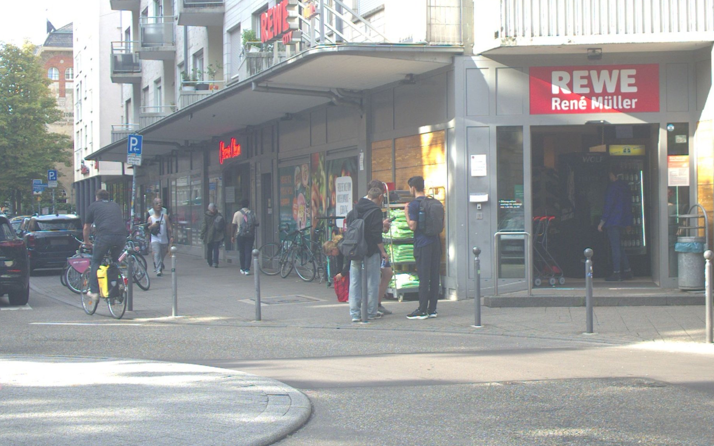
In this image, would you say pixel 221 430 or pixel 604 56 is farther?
pixel 604 56

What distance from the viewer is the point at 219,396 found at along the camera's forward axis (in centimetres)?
982

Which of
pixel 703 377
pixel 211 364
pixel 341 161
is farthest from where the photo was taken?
pixel 341 161

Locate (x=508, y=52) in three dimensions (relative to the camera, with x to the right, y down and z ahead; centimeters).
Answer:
(210, -235, 1861)

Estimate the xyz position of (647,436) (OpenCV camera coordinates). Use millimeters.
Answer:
(1819, 1331, 8410)

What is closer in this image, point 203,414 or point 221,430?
point 221,430

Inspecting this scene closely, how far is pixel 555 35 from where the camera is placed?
18.0m

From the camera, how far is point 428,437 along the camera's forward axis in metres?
8.41

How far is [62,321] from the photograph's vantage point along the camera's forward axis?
18126mm

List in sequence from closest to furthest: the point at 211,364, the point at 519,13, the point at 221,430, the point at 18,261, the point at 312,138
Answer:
the point at 221,430 < the point at 211,364 < the point at 519,13 < the point at 18,261 < the point at 312,138

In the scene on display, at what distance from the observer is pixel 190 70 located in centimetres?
4058

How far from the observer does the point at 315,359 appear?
12.9 metres

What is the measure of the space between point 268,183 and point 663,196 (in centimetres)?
1262

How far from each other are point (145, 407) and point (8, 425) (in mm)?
1110

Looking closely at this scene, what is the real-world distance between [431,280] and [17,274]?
7767 mm

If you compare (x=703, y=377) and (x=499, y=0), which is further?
(x=499, y=0)

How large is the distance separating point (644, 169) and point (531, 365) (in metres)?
10.2

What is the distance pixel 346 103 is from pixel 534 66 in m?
4.87

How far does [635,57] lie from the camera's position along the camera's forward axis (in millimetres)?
18671

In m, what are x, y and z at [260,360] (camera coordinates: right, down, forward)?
(-0.92, 1.31, 12.84)

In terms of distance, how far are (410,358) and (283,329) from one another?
4.17m

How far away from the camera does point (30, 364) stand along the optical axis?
477 inches

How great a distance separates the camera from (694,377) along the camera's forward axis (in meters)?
11.3
